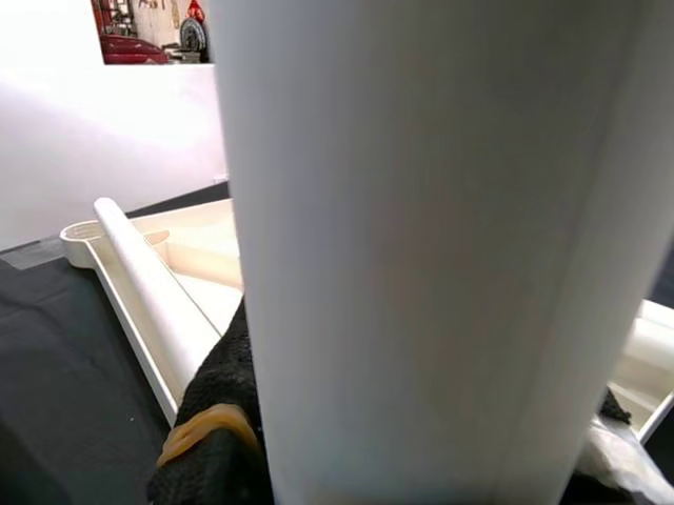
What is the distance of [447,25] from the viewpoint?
0.04 m

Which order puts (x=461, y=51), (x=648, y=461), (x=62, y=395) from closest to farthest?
(x=461, y=51)
(x=648, y=461)
(x=62, y=395)

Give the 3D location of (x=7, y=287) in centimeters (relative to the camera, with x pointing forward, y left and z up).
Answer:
(35.7, 27.7, -3.1)

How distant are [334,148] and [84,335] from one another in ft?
1.06

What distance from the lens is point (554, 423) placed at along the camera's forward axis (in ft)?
0.19

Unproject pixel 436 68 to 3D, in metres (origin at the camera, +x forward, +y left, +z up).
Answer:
(0.038, -0.009, 0.017)

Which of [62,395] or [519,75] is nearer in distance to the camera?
[519,75]

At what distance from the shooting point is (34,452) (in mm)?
223

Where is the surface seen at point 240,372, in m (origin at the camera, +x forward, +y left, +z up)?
(0.069, 0.016, -0.020)

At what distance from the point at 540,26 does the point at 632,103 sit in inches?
0.48

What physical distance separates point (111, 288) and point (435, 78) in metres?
0.34

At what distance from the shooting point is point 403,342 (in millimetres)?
50

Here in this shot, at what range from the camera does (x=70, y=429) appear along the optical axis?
23.4cm

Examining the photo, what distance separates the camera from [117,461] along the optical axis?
219 millimetres

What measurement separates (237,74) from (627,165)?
4.2 centimetres

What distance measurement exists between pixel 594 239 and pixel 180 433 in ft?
0.20

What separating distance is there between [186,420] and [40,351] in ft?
0.95

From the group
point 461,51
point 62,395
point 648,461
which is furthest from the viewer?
point 62,395

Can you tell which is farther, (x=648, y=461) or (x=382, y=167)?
(x=648, y=461)

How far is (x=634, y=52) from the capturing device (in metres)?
0.04

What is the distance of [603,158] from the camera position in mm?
41

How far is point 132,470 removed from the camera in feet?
0.70
